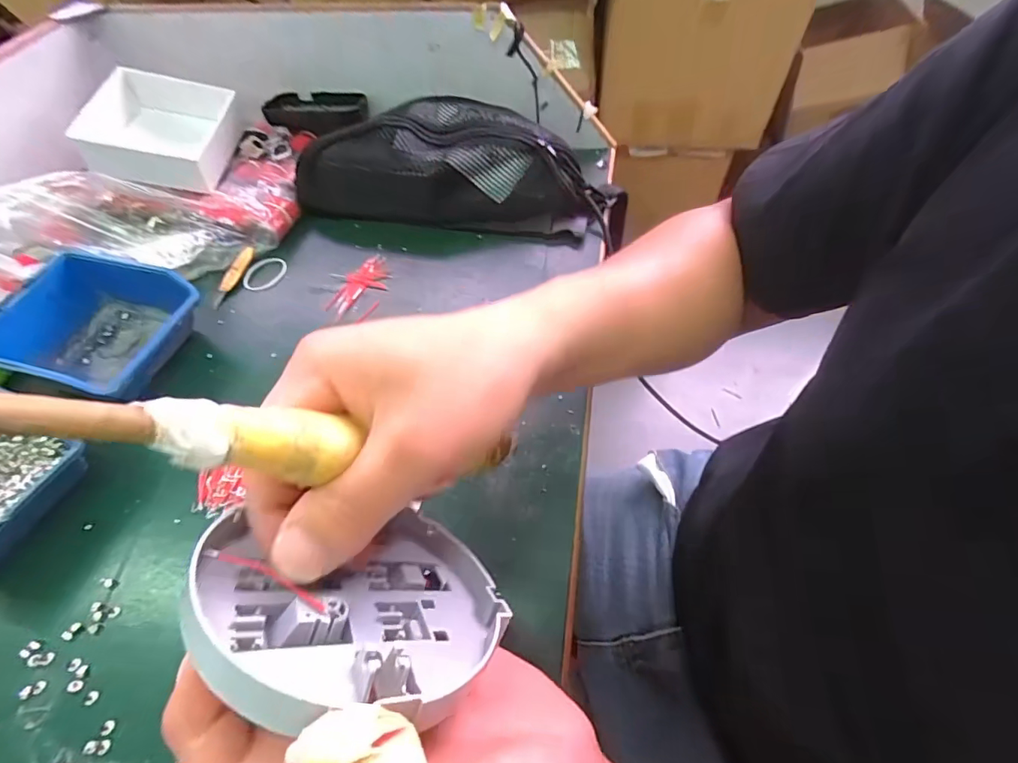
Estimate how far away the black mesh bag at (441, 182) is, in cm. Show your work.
Edge pixels: (297, 161), (626, 200)
True span ≈ 33.6 cm
Span in the image = √((626 - 297)² + (200 - 161)²) = 331 px
Focal length ≈ 470 px
Depth = focal length · true span / span in the image = 470 · 33.6 / 331 = 47.7 cm
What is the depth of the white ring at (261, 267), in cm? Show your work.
Edge pixels: (242, 285), (287, 264)
True span ≈ 4.8 cm
Span in the image = √((287 - 242)² + (285 - 264)²) = 50 px
Depth = focal length · true span / span in the image = 470 · 4.8 / 50 = 45.1 cm
